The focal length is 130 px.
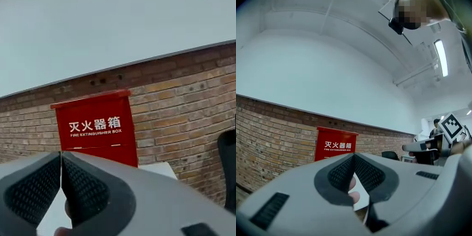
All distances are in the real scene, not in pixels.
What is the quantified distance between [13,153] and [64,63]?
999 mm

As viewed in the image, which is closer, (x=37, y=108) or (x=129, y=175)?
(x=129, y=175)

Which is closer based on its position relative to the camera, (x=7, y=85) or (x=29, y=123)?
(x=7, y=85)

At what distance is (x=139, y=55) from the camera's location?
2.260 ft

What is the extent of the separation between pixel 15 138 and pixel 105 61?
103.6 cm

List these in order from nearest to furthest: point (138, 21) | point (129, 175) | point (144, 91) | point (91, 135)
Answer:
1. point (129, 175)
2. point (91, 135)
3. point (138, 21)
4. point (144, 91)

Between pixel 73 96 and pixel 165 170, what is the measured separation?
760mm

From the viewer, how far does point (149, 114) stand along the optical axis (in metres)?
0.86

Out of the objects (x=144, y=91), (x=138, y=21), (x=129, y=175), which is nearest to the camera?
(x=129, y=175)

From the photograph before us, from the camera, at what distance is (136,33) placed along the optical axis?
2.164 ft

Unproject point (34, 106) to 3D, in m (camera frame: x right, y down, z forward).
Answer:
(-0.651, -0.067, 0.869)

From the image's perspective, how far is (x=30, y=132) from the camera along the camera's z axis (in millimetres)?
914

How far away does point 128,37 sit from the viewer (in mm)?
666

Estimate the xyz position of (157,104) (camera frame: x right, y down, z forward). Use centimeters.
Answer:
(25.0, -7.7, 85.0)

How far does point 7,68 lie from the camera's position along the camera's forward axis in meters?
0.69

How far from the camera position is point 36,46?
2.176 feet

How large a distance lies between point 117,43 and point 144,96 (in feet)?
1.20

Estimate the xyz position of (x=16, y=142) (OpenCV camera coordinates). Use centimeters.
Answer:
(-88.7, 28.5, 93.7)

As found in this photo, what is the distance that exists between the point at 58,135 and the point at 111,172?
937 mm

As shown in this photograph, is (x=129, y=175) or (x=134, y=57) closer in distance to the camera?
(x=129, y=175)

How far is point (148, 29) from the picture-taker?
65.4 centimetres

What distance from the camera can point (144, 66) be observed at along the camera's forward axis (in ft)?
2.64

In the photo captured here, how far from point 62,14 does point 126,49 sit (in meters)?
0.51
